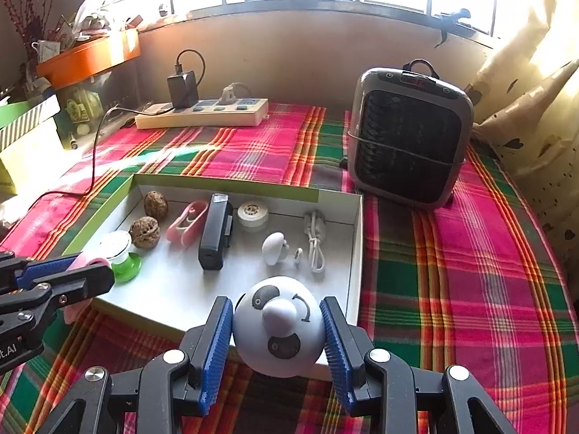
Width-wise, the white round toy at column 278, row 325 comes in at 3.8 cm.
